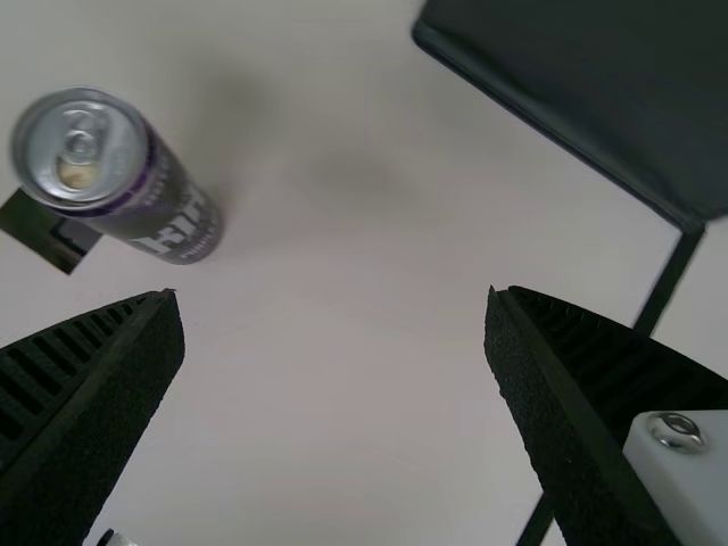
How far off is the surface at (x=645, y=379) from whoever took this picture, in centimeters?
8

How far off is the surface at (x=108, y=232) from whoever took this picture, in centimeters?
22

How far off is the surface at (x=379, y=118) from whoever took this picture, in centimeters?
36

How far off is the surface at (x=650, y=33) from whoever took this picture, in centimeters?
26

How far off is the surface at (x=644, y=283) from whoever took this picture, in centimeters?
37

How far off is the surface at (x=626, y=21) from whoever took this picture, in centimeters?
26

